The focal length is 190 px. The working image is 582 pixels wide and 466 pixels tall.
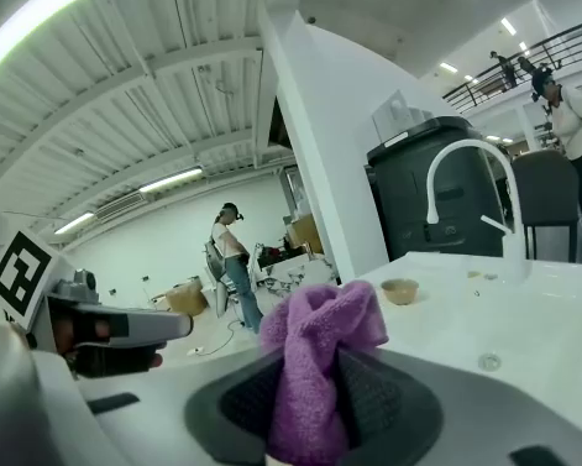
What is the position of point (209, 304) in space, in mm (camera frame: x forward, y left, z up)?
(3373, 1616, -1362)

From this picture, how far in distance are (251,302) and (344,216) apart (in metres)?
1.484

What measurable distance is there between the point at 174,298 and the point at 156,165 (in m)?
2.304

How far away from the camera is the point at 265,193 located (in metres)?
3.928

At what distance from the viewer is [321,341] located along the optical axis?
0.087 m

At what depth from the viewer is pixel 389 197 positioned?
0.869 metres

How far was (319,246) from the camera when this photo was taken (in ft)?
6.461

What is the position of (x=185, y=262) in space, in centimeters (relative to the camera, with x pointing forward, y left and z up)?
(369.5, 222.5, -58.9)

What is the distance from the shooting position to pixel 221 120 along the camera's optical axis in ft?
7.850

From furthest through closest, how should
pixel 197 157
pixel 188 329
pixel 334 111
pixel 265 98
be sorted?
pixel 197 157 > pixel 265 98 > pixel 334 111 > pixel 188 329

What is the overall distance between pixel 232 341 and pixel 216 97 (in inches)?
110.74

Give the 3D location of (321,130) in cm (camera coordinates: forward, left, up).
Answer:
(88.6, -14.6, 52.6)

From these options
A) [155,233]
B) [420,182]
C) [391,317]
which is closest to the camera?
[391,317]

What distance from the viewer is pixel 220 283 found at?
1.976 m

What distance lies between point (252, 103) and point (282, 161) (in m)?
1.829

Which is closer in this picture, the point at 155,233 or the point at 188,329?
the point at 188,329

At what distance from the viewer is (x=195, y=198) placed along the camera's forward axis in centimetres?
378.9

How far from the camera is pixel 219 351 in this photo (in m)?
1.726

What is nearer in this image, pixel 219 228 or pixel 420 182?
pixel 420 182

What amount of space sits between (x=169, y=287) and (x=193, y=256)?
34.25 inches

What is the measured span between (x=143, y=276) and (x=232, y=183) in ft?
9.172

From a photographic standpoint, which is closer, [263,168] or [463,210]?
[463,210]

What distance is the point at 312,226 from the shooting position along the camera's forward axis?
6.407 ft
